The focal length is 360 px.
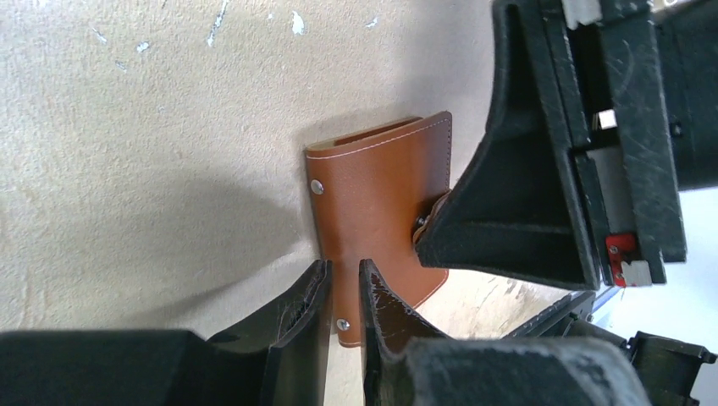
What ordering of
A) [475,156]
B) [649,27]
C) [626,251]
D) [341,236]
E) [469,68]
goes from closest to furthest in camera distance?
[649,27]
[626,251]
[475,156]
[341,236]
[469,68]

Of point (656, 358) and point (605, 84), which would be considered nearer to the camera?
point (605, 84)

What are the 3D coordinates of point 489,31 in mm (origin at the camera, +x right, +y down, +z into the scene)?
(72, -101, 209)

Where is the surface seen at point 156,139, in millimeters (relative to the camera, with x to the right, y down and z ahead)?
(-66, -21, 114)

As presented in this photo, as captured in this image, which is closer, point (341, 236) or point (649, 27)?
point (649, 27)

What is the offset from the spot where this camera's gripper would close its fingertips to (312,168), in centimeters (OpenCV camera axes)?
(-1.3, -4.0, -0.1)

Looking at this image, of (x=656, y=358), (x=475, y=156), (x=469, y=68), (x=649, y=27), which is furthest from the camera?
(x=656, y=358)

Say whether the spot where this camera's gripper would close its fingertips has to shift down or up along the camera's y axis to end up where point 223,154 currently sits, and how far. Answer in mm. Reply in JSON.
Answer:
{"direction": "up", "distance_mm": 43}

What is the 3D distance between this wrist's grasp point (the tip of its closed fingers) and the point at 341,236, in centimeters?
1.7

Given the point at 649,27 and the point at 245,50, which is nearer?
the point at 649,27

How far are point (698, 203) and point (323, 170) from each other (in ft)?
2.071

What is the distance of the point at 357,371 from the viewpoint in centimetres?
21.2

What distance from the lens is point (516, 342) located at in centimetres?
3.3

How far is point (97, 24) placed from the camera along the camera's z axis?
9.7cm

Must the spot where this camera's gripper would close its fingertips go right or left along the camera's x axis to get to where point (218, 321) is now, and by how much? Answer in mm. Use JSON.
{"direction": "left", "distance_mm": 51}

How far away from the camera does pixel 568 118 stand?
106 mm

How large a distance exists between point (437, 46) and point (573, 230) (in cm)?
11.4

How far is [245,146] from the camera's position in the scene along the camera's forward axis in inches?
5.23

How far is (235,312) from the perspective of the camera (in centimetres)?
15.0

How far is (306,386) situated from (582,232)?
9.7 centimetres

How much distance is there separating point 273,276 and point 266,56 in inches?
3.47

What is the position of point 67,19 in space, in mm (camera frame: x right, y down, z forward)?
(-77, -48, 93)

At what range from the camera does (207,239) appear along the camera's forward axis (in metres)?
0.133

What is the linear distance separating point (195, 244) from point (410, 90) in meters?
0.120

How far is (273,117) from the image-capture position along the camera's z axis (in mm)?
137

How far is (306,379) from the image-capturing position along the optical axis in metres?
0.077
